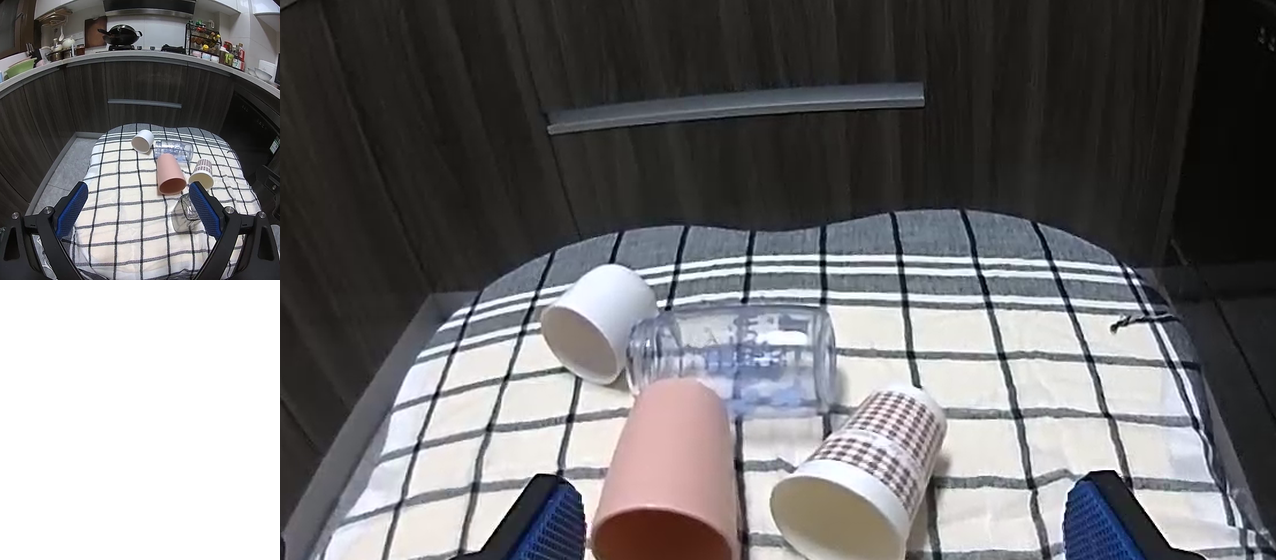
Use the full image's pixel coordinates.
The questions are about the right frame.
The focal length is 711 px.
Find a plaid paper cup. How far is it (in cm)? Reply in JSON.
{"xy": [860, 481], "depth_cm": 32.3}
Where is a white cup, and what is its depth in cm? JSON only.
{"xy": [596, 326], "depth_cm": 45.1}
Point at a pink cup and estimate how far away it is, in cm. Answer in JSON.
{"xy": [665, 492], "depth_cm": 32.4}
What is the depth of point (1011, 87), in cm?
98.4
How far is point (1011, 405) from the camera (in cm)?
44.0
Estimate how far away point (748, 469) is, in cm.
41.9
